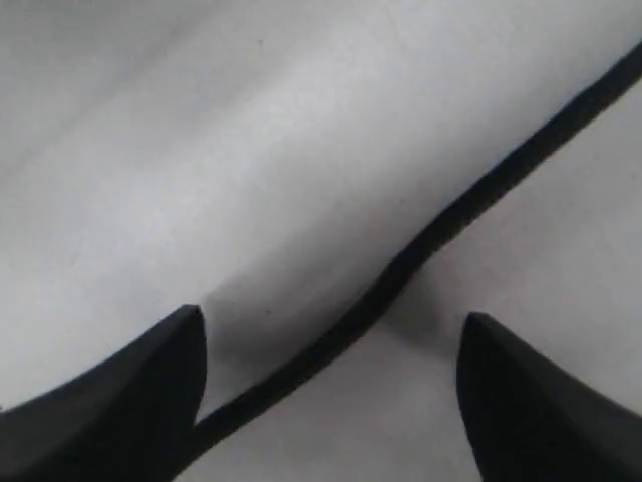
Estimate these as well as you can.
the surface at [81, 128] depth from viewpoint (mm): 129
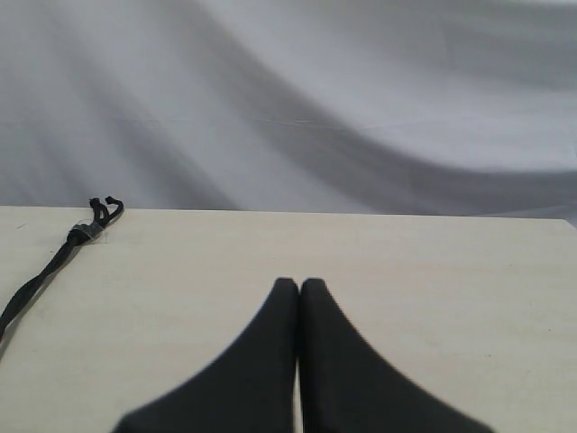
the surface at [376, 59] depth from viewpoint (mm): 784
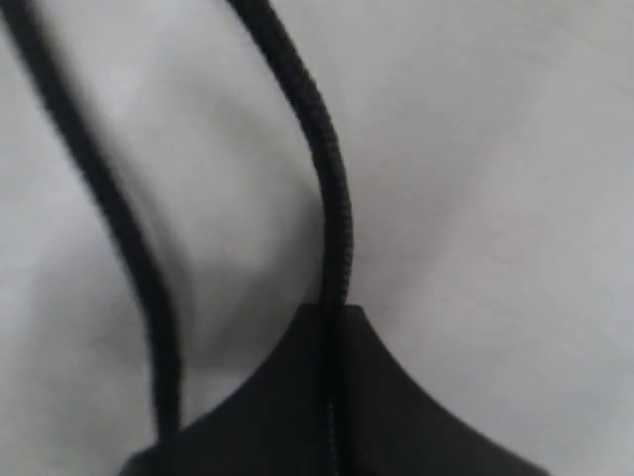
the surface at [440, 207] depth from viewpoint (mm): 120
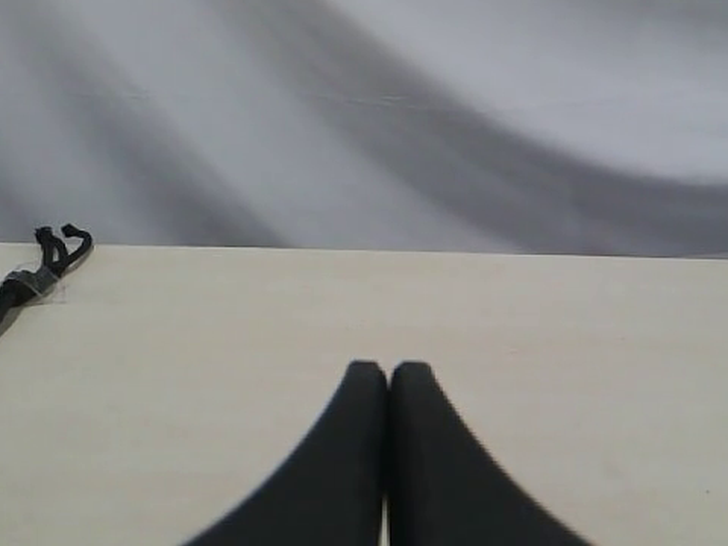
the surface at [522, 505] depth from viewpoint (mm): 78
